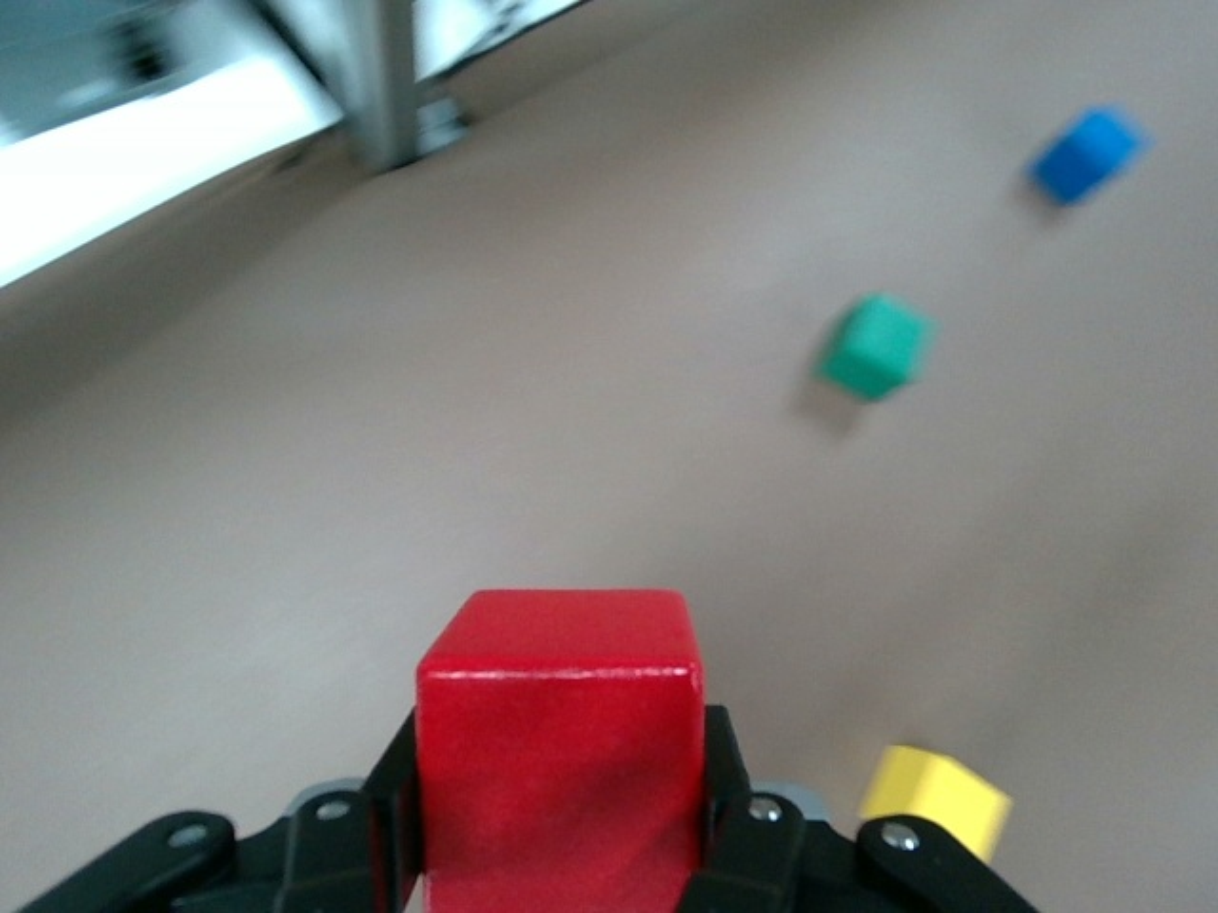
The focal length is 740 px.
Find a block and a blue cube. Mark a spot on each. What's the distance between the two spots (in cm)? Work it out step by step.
Block: pixel (560, 704), depth: about 11.9 cm
Blue cube: pixel (1100, 143), depth: about 57.3 cm
Gap in the image plane: about 48.6 cm
Depth gap = 57.3 - 11.9 = 45.4 cm
Distance = sqrt(gap in the image plane^2 + depth gap^2) = sqrt(48.6^2 + 45.4^2) = 66.5 cm
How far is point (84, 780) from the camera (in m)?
0.37
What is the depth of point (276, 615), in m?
0.41
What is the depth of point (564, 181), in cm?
51.2
